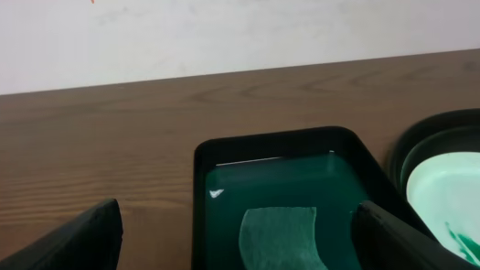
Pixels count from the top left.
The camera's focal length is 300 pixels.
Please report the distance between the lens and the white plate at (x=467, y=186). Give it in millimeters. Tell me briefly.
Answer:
About 307 millimetres.
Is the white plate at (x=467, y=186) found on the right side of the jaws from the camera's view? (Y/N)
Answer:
Y
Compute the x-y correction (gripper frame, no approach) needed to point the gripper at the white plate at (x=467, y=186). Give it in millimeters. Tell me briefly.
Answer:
Move 241 millimetres to the right and 134 millimetres down.
